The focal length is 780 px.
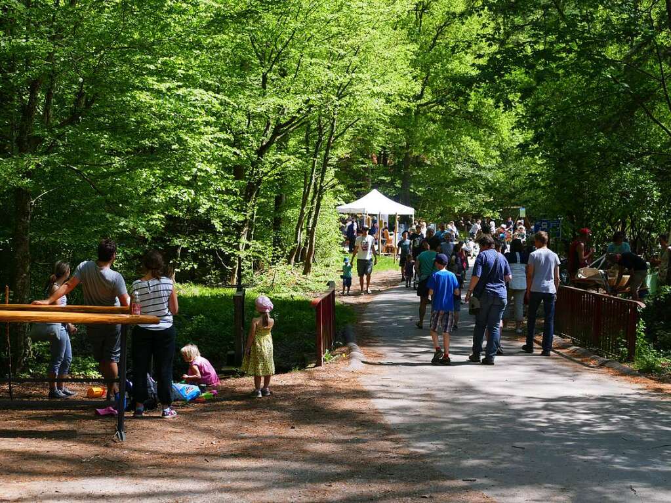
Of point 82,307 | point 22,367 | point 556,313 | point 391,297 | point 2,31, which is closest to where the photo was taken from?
point 82,307

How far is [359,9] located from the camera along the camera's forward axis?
74.1 feet

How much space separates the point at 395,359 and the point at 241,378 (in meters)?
2.57

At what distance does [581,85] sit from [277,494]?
1525cm

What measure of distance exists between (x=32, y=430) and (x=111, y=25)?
236 inches

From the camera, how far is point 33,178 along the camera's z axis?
11.8 m

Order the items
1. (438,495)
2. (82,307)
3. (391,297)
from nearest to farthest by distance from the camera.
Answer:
(438,495)
(82,307)
(391,297)

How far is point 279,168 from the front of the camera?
899 inches

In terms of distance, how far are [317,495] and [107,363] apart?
341cm

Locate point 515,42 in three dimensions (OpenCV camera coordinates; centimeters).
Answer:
(487, -568, 2125)

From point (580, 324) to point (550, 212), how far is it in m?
5.93

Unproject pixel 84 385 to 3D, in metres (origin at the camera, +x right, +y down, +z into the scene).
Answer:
(-3.76, 2.02, 11.74)

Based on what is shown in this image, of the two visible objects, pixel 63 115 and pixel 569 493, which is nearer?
pixel 569 493

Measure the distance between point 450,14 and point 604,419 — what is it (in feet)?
42.2

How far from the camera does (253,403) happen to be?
9719 millimetres

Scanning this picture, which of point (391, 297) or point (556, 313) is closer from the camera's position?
point (556, 313)

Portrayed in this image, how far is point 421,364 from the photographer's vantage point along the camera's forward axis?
1239cm

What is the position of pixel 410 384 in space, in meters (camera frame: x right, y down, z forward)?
(1.02, 1.82, 10.70)

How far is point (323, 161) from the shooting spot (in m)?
27.0

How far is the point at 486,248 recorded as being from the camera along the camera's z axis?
1248 cm

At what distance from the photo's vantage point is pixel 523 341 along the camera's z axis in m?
15.1

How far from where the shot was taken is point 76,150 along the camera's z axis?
11836 millimetres
